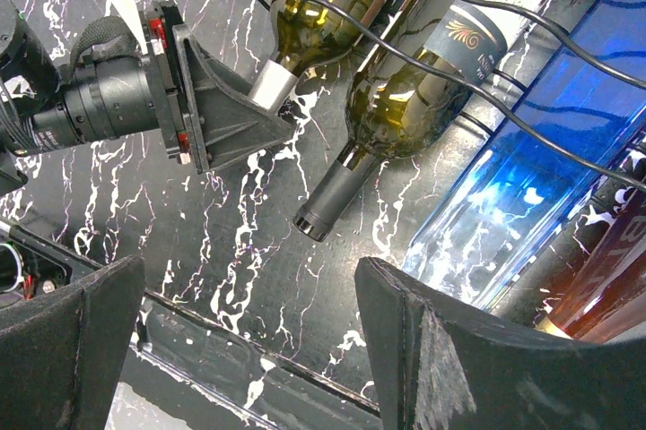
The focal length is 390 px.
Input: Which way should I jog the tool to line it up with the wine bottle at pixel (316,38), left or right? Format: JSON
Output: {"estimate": "right"}
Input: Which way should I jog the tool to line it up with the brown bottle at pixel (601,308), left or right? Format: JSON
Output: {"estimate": "right"}
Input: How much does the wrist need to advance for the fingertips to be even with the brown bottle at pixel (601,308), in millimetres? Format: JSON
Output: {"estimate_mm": 25}
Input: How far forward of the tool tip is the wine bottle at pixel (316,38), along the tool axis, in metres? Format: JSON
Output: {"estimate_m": 0.201}
